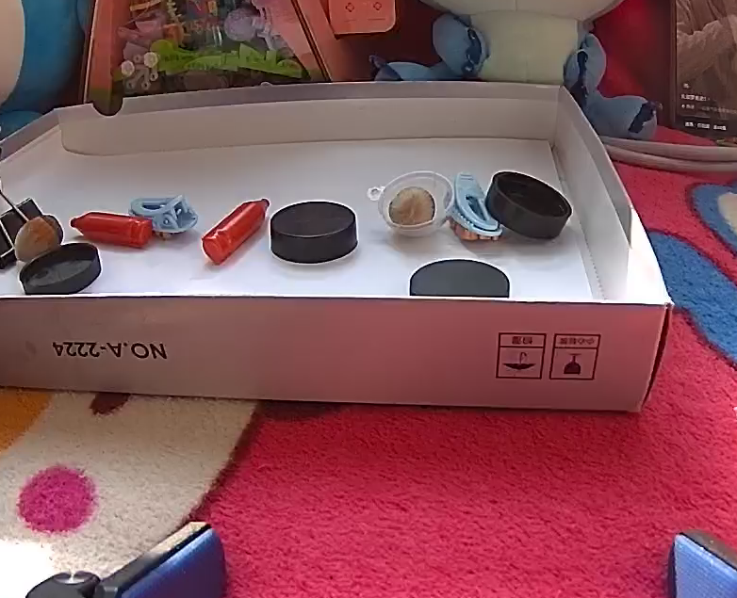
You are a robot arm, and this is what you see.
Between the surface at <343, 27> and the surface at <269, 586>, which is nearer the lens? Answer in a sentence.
The nearer one is the surface at <269, 586>.
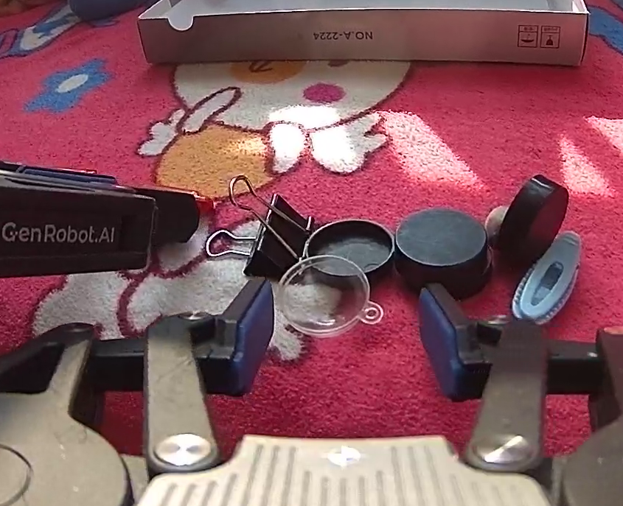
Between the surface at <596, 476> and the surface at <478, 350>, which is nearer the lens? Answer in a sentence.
The nearer one is the surface at <596, 476>.
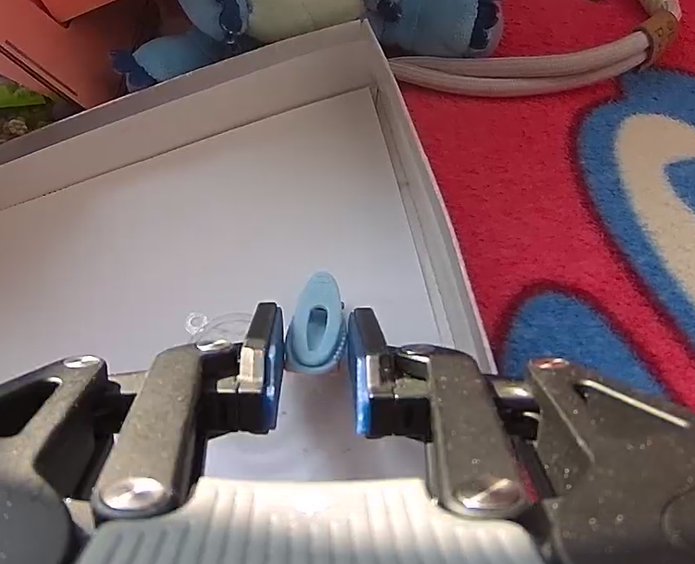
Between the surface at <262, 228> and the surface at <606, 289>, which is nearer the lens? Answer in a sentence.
The nearer one is the surface at <606, 289>.
